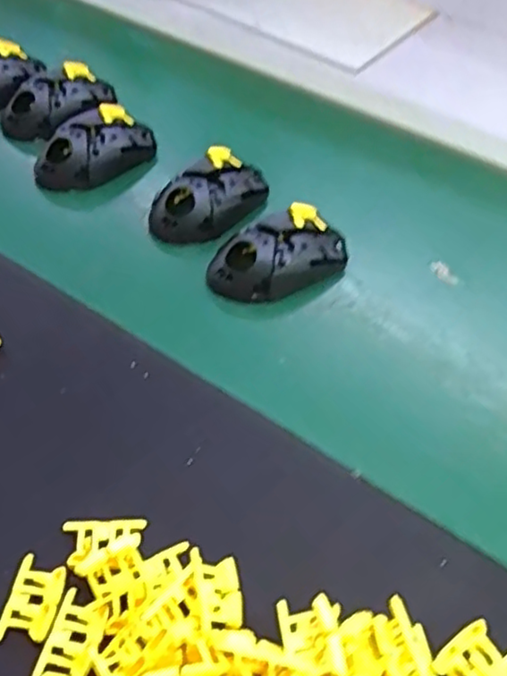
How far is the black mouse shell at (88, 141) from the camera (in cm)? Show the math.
Opposite edges: (36, 184), (148, 127)
Physical span ≈ 11.6 cm
Span in pixels = sqrt((148 - 36)^2 + (184 - 127)^2) = 126 px
Focal length ≈ 650 px
Distance = focal length * physical span / span in pixels = 650 * 11.6 / 126 = 59.8 cm
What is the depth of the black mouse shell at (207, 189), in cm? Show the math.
Opposite edges: (160, 241), (249, 164)
Physical span ≈ 10.2 cm
Span in pixels = sqrt((249 - 160)^2 + (241 - 164)^2) = 118 px
Distance = focal length * physical span / span in pixels = 650 * 10.2 / 118 = 56.2 cm
